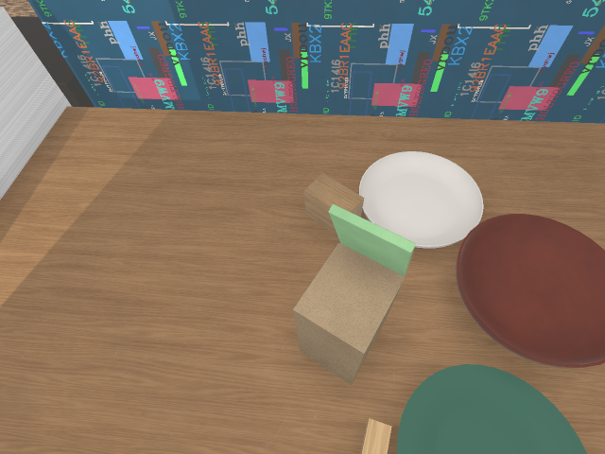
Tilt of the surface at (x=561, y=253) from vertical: 38 degrees
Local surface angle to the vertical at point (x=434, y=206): 90 degrees
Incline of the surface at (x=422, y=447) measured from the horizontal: 17 degrees
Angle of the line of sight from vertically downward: 34 degrees
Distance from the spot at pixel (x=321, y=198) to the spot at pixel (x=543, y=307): 0.33 m
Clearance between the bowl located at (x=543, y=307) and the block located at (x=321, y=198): 0.14 m
